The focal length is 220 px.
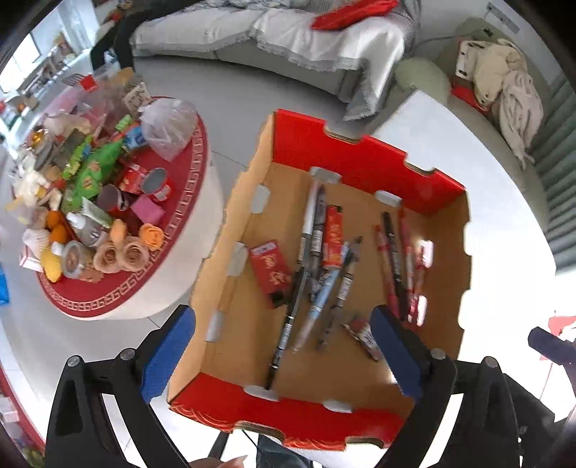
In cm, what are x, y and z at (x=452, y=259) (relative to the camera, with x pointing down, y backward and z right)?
(1.6, -20.0, 19.4)

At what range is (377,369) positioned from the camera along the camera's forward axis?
0.22m

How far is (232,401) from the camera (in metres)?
0.17

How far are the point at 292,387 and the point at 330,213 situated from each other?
20.1 cm

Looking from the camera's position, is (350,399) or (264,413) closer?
(264,413)

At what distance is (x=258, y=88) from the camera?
3.286ft

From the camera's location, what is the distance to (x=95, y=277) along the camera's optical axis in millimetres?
378

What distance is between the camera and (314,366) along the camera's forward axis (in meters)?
0.21

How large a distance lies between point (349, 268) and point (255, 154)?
155mm

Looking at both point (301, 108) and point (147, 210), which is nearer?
point (147, 210)

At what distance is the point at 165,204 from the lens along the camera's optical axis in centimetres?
45.3

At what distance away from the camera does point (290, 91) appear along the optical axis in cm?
100.0

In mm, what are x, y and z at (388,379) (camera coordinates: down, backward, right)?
(164, -213, 129)

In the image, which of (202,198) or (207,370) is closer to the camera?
(207,370)

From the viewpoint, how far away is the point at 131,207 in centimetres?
40.8

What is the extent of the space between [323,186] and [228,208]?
0.14m

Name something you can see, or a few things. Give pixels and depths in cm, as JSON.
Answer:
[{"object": "red pack", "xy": [270, 270], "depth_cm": 22.8}, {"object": "black pen", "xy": [288, 326], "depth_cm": 21.2}, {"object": "box", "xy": [364, 162], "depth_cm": 22.5}]

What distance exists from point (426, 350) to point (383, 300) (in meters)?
0.18
